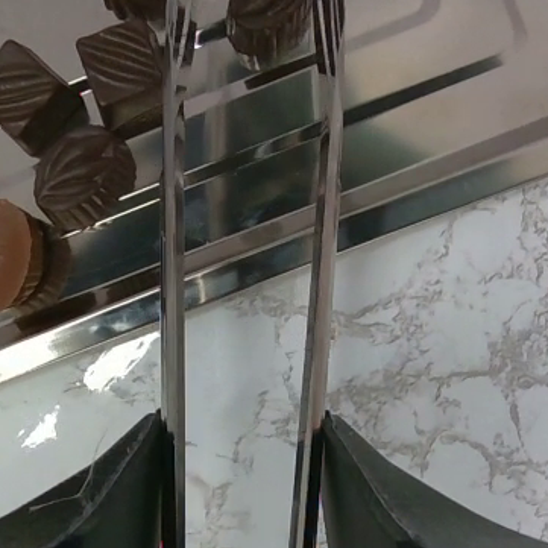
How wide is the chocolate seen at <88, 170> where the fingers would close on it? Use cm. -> 3.4 centimeters
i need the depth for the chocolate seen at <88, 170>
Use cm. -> 18.7 centimeters
